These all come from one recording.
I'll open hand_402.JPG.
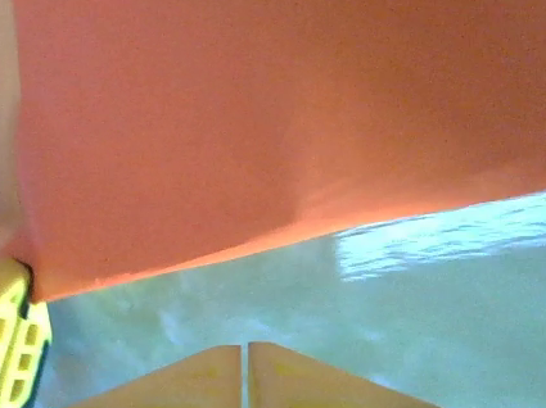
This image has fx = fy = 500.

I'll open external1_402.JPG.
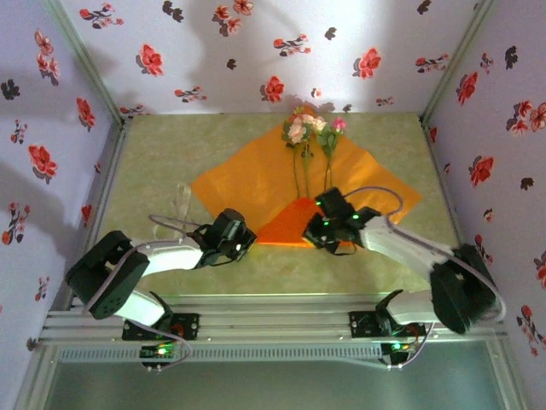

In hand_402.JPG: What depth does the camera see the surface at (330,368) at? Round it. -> 0.08 m
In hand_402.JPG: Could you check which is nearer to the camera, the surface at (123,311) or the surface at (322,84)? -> the surface at (322,84)
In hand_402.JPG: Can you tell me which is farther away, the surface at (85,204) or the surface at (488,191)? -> the surface at (85,204)
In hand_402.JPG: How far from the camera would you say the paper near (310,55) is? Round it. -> 0.13 m
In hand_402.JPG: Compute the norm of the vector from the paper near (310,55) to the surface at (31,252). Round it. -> 0.16 m
